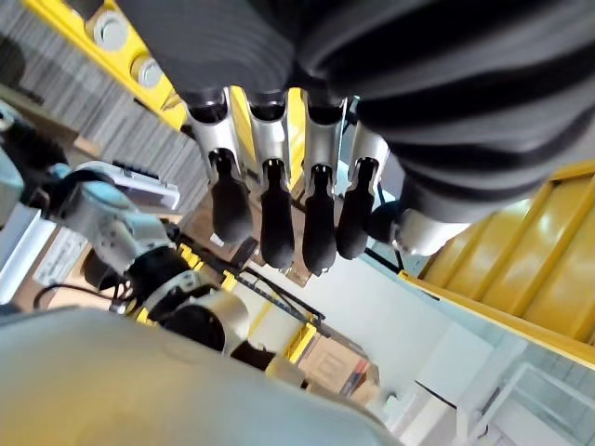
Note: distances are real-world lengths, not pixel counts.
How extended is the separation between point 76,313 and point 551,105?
216mm

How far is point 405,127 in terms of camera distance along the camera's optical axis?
0.060 m

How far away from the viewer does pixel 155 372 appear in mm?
151

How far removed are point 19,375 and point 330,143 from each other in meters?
0.164

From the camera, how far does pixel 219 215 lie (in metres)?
0.131

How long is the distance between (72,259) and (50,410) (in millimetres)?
548

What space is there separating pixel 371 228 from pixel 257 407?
11.1 cm

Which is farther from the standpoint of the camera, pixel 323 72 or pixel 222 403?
pixel 222 403

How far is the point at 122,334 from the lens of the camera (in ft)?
0.548

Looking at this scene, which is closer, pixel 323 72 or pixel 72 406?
pixel 323 72

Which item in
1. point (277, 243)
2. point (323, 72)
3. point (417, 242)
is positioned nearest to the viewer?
point (323, 72)

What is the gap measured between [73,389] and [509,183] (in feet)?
0.572

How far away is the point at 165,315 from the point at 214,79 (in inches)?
11.46

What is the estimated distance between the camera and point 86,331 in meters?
0.157

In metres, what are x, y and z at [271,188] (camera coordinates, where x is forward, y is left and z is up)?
(0.142, 0.016, 0.025)

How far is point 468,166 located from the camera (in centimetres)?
6.1

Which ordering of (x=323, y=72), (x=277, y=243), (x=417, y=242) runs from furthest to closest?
(x=277, y=243)
(x=417, y=242)
(x=323, y=72)

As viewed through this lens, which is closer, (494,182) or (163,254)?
(494,182)

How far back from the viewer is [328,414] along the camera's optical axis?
16.3 cm

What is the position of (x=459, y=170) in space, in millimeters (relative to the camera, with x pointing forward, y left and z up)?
(62, -33, 15)

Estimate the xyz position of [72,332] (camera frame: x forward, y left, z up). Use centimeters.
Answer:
(15.2, 12.1, -4.8)

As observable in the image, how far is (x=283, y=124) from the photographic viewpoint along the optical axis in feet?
0.446

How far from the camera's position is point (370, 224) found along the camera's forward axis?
0.124m
